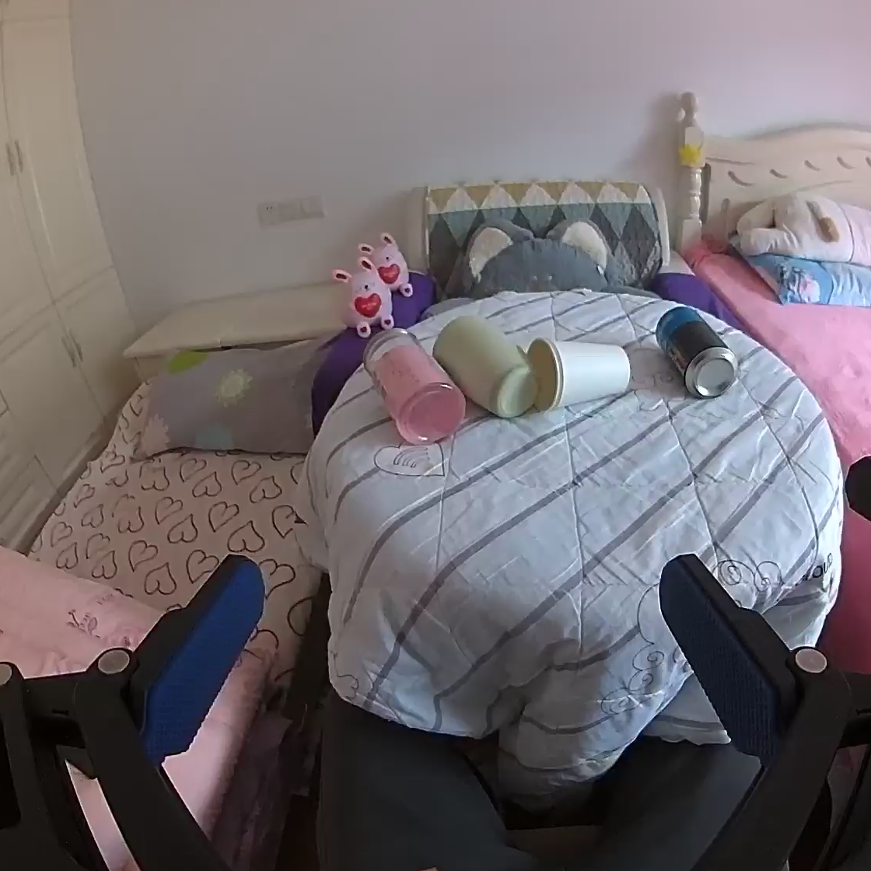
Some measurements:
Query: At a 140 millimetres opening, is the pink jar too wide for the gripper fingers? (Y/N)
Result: N
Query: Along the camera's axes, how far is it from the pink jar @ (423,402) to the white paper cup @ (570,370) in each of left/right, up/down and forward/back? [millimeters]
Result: 138 right / 31 up / 14 forward
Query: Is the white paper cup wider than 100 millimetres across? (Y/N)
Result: N
